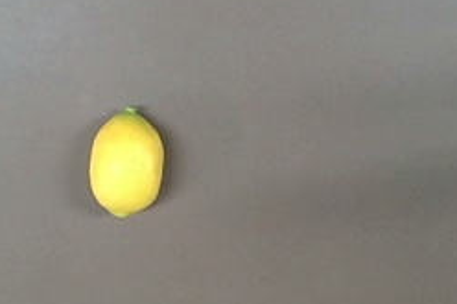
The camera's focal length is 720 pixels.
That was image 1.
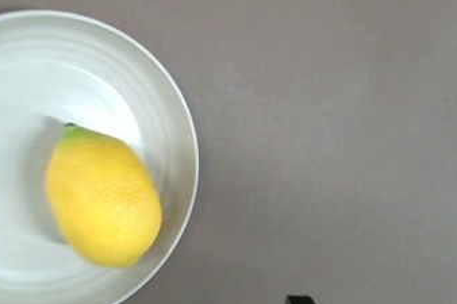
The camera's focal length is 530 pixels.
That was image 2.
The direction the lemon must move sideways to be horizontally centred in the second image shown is right.
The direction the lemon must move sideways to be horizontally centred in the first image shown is right.
